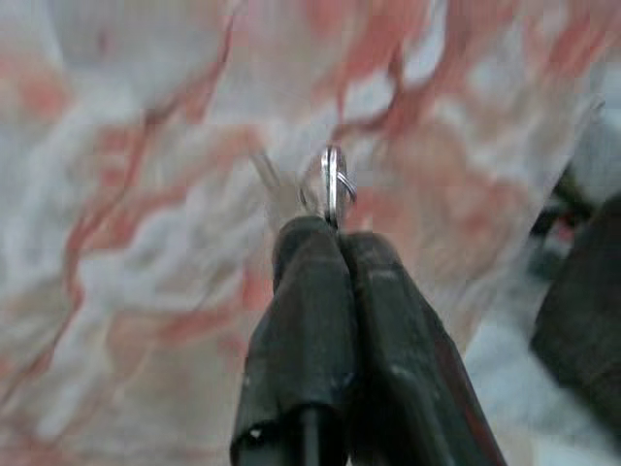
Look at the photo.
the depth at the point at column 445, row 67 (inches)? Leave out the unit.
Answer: 8.1
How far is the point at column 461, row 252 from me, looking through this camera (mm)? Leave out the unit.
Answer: 308
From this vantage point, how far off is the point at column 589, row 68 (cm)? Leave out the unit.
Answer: 23.9
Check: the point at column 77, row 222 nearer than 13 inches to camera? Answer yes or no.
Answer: Yes.
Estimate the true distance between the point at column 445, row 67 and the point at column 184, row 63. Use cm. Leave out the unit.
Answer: 13.2
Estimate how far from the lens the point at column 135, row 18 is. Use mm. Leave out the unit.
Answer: 148
